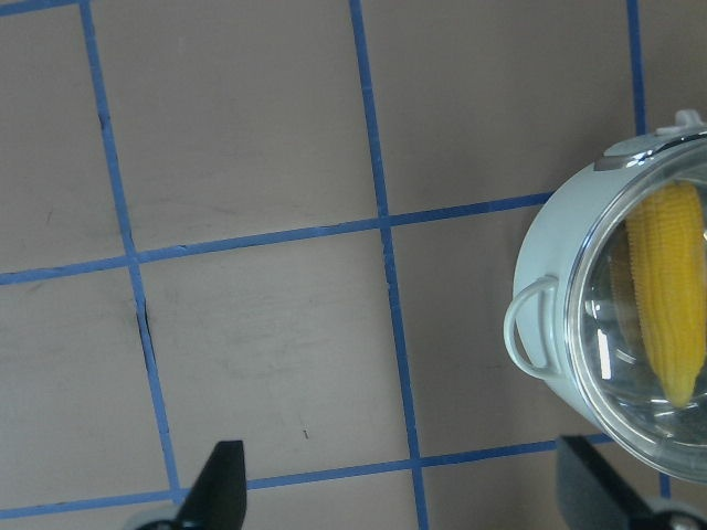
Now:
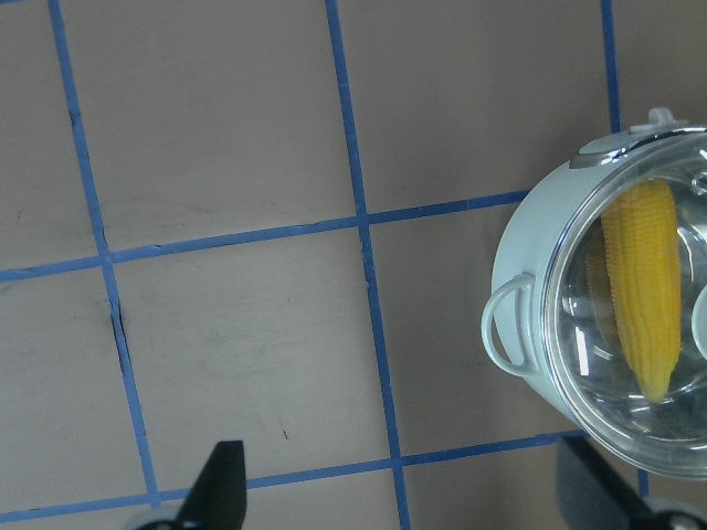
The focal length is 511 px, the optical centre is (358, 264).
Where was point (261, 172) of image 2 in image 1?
[284, 174]
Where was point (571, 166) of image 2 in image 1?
[596, 168]
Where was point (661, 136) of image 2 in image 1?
[688, 138]
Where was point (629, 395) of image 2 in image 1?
[652, 400]
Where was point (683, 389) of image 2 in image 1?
out of view
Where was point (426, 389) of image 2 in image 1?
[447, 390]
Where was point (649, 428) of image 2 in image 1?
[672, 433]
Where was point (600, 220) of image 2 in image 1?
[625, 222]
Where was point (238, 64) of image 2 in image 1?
[262, 68]
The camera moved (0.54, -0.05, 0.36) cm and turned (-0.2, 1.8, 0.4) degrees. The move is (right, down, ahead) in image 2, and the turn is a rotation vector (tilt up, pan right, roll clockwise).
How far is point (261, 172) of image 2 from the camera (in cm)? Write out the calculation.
Match in image 1: (284, 174)
Lens distortion: small
With the camera's turn undone = (284, 174) rotated by (0.2, -1.8, -0.4) degrees = (267, 172)
Parallax in x = 267 − 261 = 6 px, too small to triangulate
Estimated depth ≈ 46.4 cm
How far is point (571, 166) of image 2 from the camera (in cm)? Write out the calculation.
Match in image 1: (596, 168)
Lens distortion: small
With the camera's turn undone = (596, 168) rotated by (0.2, -1.8, -0.4) degrees = (576, 166)
Parallax in x = 576 − 571 = 5 px, too small to triangulate
Estimated depth ≈ 38.6 cm
